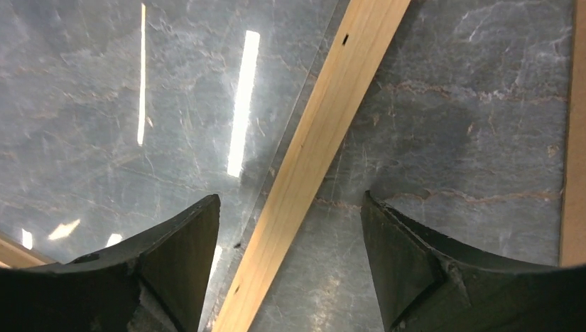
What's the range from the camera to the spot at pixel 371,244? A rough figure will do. 131 mm
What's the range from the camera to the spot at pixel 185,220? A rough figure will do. 107 mm
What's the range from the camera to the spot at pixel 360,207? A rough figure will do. 154 mm
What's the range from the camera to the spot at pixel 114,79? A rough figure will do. 163 mm
